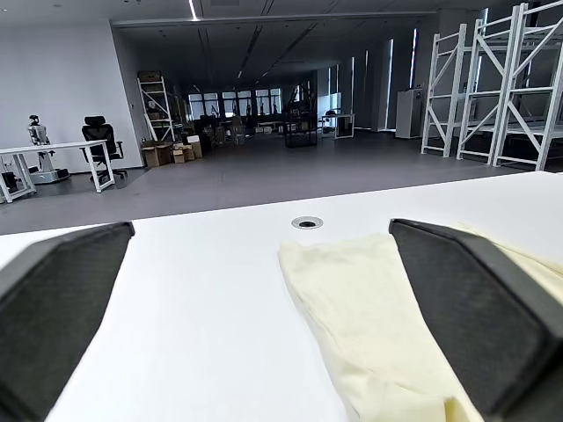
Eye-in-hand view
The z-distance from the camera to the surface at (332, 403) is 201 millimeters.
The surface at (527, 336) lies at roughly 47 millimeters from the camera.
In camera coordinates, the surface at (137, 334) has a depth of 274 millimeters.
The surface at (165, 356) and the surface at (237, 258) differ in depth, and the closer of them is the surface at (165, 356).
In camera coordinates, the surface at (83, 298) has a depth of 73 millimeters.
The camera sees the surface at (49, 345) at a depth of 61 millimeters.
